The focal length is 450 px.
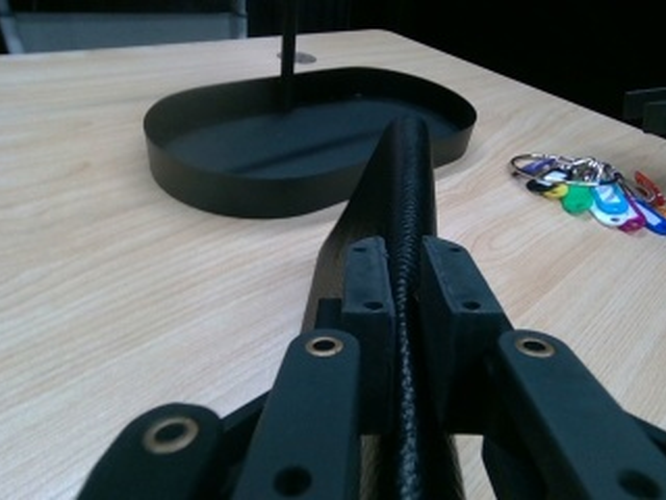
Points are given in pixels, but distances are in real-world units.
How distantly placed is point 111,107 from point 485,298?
398mm

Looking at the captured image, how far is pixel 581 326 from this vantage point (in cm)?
24.7

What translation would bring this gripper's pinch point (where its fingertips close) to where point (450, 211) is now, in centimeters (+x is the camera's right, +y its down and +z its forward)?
(6.9, -3.5, 21.3)

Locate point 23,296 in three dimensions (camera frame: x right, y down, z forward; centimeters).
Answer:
(-14.5, 2.2, 21.8)

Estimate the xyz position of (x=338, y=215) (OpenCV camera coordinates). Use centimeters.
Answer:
(0.4, -2.3, 30.2)

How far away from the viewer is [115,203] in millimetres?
284

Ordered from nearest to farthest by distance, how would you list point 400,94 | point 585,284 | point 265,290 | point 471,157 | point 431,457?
point 431,457, point 265,290, point 585,284, point 471,157, point 400,94

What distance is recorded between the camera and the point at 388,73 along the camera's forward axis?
463 millimetres

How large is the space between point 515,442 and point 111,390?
6.67 inches

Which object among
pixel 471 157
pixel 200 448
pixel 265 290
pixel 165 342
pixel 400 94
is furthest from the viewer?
pixel 400 94

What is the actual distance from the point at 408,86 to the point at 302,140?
15.2 cm

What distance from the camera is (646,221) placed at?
13.29 inches

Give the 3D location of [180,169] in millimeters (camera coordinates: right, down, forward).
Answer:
(-92, -49, 277)

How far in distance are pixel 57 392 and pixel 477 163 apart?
0.345 metres

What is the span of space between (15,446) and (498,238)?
0.277m

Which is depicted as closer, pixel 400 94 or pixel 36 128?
pixel 36 128

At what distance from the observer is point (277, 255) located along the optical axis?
26.4 cm

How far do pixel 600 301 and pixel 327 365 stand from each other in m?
0.258

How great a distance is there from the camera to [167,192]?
297 millimetres

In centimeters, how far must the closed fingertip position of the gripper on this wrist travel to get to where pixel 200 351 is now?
12.6

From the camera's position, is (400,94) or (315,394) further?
(400,94)

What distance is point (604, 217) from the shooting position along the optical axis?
33.7 centimetres

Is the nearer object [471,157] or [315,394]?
[315,394]

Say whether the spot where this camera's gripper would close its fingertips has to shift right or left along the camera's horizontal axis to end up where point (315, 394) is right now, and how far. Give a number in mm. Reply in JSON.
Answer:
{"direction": "left", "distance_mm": 19}

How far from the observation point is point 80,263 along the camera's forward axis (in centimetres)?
24.0

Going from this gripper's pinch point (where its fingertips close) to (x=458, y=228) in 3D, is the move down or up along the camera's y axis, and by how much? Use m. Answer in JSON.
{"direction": "up", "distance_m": 0.022}

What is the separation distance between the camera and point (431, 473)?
74 mm
